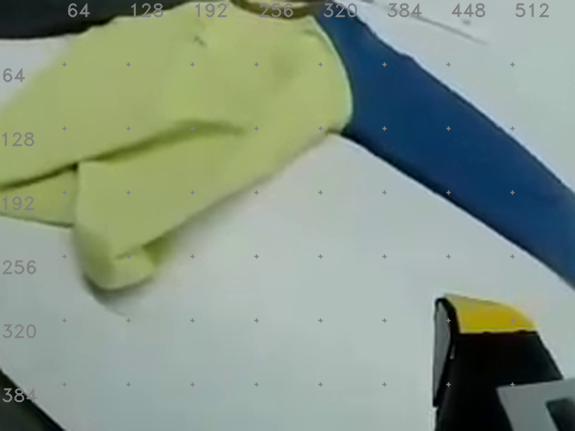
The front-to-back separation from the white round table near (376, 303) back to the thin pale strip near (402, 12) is 201 mm.
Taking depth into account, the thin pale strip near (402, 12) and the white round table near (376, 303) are 388 mm apart.
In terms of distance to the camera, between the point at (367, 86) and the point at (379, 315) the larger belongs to the point at (367, 86).
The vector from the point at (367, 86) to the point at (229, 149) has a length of 158 mm.
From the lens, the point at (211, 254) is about 293 mm away.
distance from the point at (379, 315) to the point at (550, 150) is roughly 261 mm
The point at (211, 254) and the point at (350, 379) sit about 131 mm from each other.
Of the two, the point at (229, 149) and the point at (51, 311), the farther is the point at (229, 149).
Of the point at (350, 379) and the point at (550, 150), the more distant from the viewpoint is the point at (550, 150).
